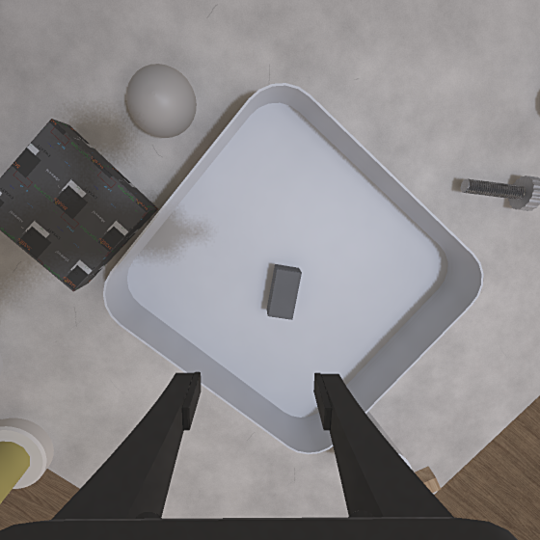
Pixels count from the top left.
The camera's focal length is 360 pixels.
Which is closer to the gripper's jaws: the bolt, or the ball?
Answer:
the ball
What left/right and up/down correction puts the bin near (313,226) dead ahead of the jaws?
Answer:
6.4 cm to the right / 2.4 cm up
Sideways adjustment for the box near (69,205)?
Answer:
19.4 cm to the left
